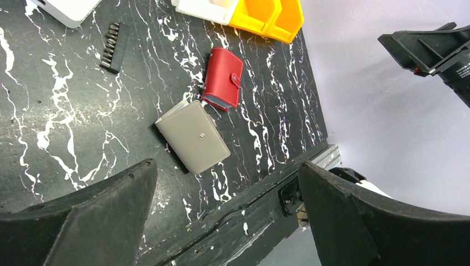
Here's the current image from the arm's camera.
I'd like the distance from the camera to the orange bin at (256, 13). Answer in centimeters. No need to be exact. -> 56 cm
I'd like the distance from the camera to the card holder at (185, 124). Answer in centimeters. No need to be exact. -> 36 cm
I'd like the distance from the camera to the red wallet. Answer in centimeters. No need to be exact. -> 44 cm
How long do you think the red wallet is? Answer in centimeters. No need to be exact. -> 11 cm
Before I pick it up, is the red wallet wider than 10 cm? Answer yes or no. -> no
